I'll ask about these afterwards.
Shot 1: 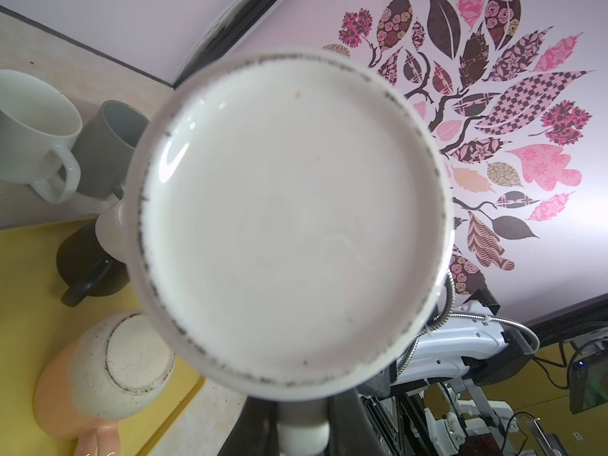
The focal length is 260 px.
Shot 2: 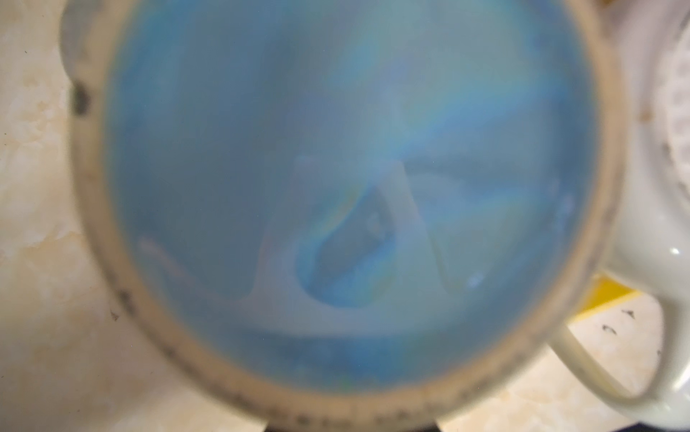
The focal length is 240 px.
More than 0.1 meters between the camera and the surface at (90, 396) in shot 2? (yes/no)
Yes.

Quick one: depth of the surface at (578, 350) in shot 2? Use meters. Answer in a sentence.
The surface at (578, 350) in shot 2 sits 0.142 meters from the camera.

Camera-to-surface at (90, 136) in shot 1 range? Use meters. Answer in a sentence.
The camera depth at the surface at (90, 136) in shot 1 is 0.313 meters.

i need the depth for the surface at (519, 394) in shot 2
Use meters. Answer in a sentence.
Looking through the camera, the surface at (519, 394) in shot 2 is about 0.144 meters away.

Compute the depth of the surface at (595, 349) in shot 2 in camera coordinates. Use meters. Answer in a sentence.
Relative to the camera, the surface at (595, 349) in shot 2 sits at a depth of 0.141 meters.

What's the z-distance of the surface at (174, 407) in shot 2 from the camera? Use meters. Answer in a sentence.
From the look of it, the surface at (174, 407) in shot 2 is 0.160 meters from the camera.

